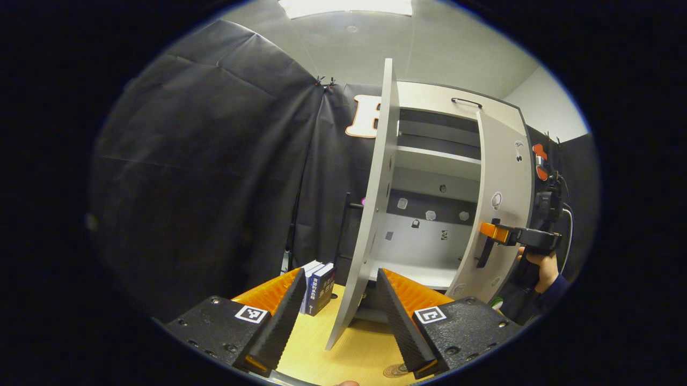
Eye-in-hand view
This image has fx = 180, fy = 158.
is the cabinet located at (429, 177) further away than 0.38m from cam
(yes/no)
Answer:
Yes.
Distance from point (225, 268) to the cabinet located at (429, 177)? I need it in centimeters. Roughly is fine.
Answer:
About 92cm apart.
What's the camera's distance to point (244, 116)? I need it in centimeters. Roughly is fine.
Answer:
I'd estimate 43cm.
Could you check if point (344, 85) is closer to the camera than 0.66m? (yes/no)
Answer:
No.
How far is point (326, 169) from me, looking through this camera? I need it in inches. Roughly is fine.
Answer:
32in, roughly.
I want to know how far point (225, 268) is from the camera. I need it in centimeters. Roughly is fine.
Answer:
46cm or so.
